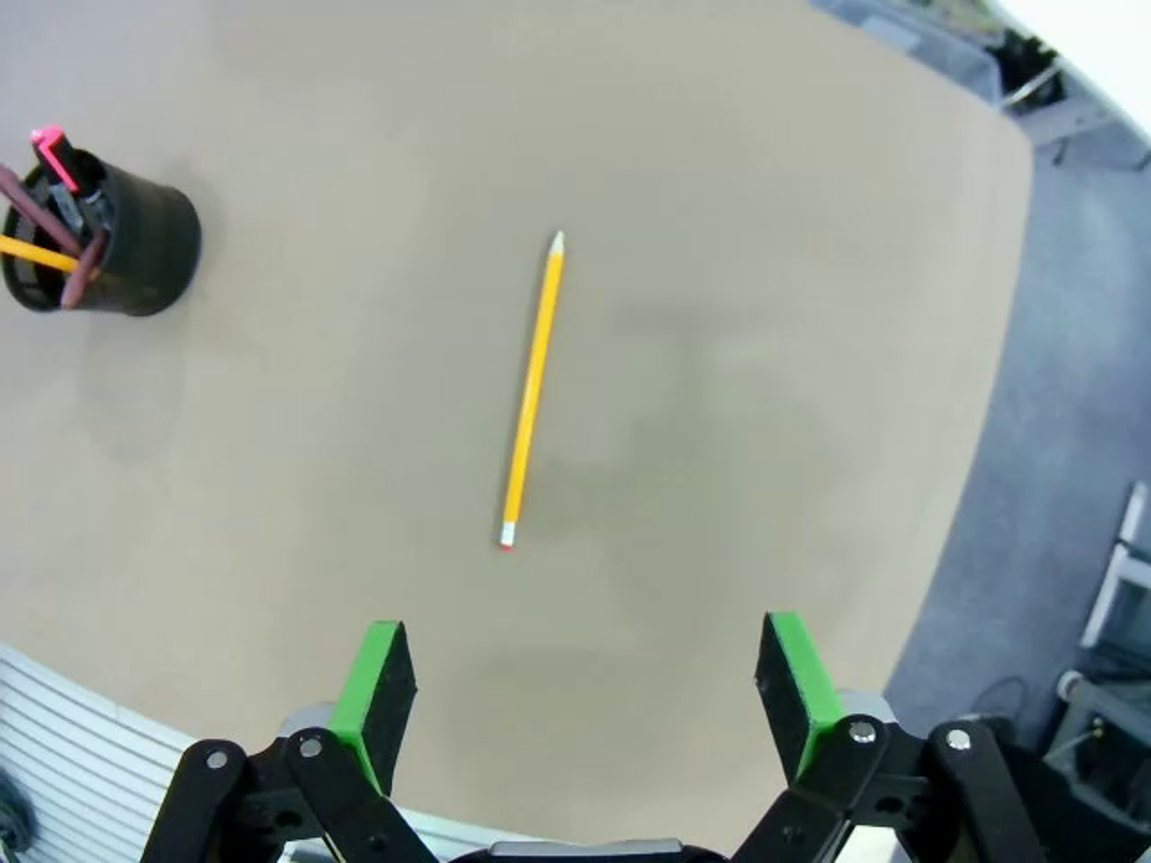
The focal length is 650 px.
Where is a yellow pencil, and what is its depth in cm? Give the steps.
Location: (535, 385)
Opposite edges: (504, 548), (560, 230)
Apparent span = sqrt((560 - 504)**2 + (548 - 230)**2) = 323 px
True span ~ 18.2 cm
Distance from the camera = focal length * true span / apparent span = 650 * 18.2 / 323 = 36.6 cm
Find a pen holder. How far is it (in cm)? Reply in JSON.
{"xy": [135, 243], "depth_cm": 26.3}
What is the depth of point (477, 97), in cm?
33.5
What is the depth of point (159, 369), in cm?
33.9
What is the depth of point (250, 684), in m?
0.374
